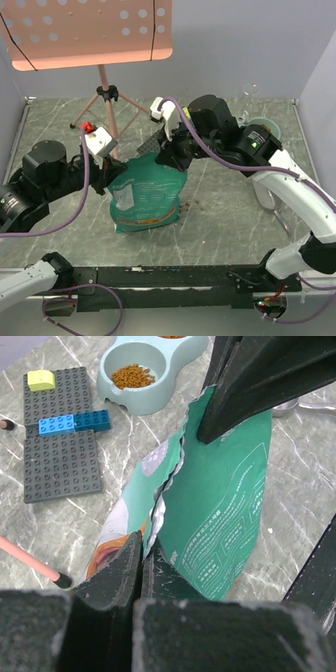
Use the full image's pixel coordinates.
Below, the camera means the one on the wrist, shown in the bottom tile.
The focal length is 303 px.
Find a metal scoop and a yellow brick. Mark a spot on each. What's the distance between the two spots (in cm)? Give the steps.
Metal scoop: pixel (311, 406), depth ≈ 60.8 cm
Yellow brick: pixel (40, 379), depth ≈ 57.8 cm
Gap across the image ≈ 53.7 cm
Depth gap = 60.8 − 57.8 = 3.0 cm
Straight-line distance = √(gap across the image² + depth gap²) = √(53.7² + 3.0²) = 53.8 cm
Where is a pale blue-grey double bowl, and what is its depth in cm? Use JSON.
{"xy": [142, 402], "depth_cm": 57.3}
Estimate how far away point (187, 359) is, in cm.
64.2
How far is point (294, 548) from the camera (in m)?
0.493
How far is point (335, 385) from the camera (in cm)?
63.5
